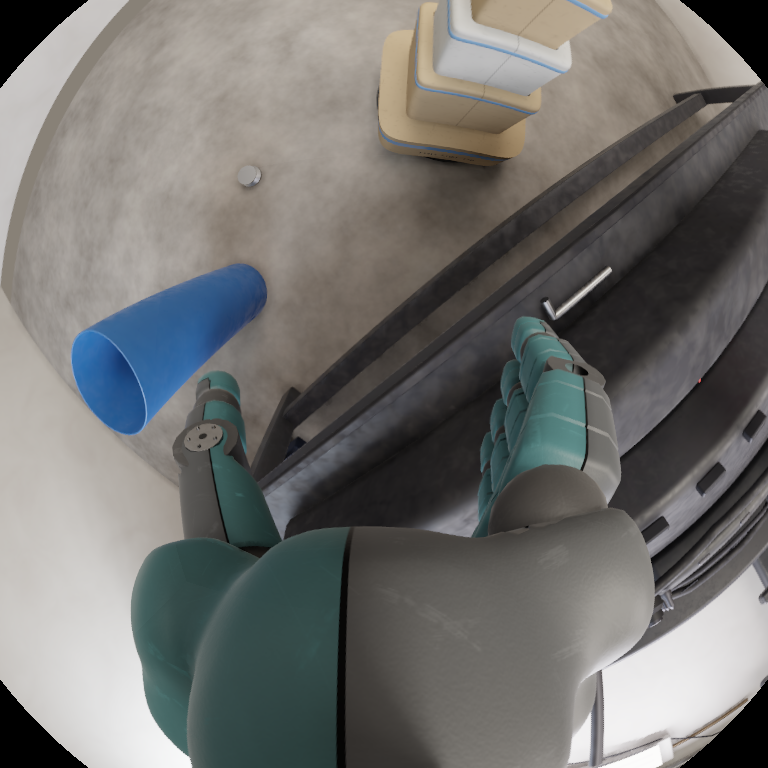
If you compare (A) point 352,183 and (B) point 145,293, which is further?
(B) point 145,293

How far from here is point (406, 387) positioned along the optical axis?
1.469ft

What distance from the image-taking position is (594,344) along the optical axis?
340 mm

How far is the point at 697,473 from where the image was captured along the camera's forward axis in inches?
14.57

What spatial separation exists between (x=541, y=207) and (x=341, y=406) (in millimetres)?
1215

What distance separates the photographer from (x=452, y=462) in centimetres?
40.8

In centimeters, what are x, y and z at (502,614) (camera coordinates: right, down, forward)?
(1.2, 2.4, 2.2)

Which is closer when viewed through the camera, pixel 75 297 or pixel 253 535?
pixel 253 535

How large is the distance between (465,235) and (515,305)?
81.5 cm

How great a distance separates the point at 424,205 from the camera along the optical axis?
3.188 ft

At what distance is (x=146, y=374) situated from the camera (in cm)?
44.0

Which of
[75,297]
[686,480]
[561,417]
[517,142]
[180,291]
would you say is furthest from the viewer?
[75,297]

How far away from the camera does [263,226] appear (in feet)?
3.220

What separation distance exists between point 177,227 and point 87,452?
1.663 metres

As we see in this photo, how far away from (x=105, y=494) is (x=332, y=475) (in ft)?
6.396

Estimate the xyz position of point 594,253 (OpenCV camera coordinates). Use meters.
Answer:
(0.339, -0.210, 0.352)

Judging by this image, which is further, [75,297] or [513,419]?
[75,297]

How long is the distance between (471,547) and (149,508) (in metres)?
2.341

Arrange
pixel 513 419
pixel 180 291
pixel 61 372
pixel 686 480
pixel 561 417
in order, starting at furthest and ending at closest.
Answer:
1. pixel 61 372
2. pixel 180 291
3. pixel 686 480
4. pixel 513 419
5. pixel 561 417

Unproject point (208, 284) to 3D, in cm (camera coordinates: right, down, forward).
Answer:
(-53.2, -30.2, 74.0)

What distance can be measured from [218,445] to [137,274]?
1.568 metres

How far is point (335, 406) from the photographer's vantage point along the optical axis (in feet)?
4.647

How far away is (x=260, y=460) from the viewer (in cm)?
91.2
